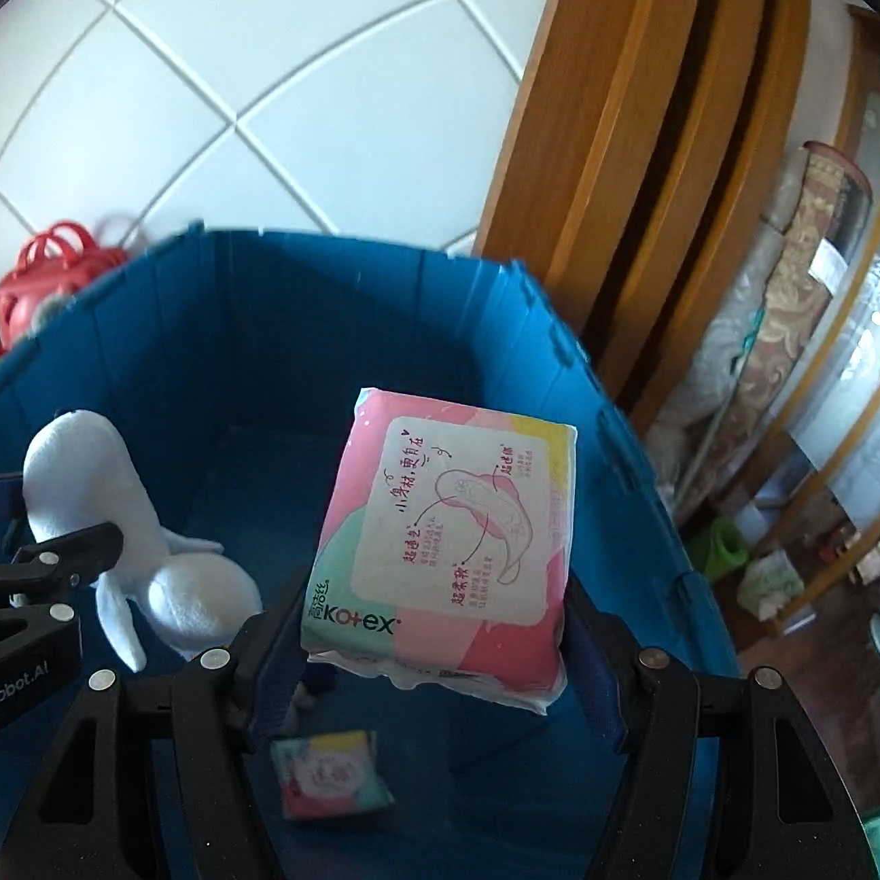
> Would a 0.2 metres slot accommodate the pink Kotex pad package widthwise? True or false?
True.
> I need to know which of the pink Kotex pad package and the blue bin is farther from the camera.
It's the blue bin.
